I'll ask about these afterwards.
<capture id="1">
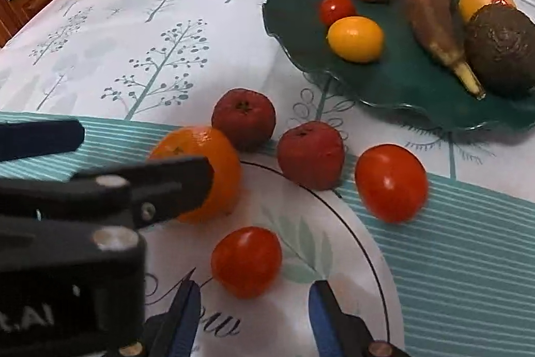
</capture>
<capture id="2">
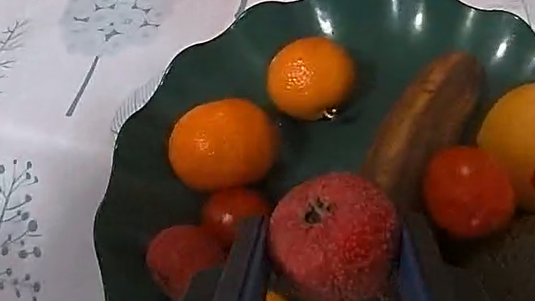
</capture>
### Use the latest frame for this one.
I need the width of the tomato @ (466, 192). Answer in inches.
About 1.3 in

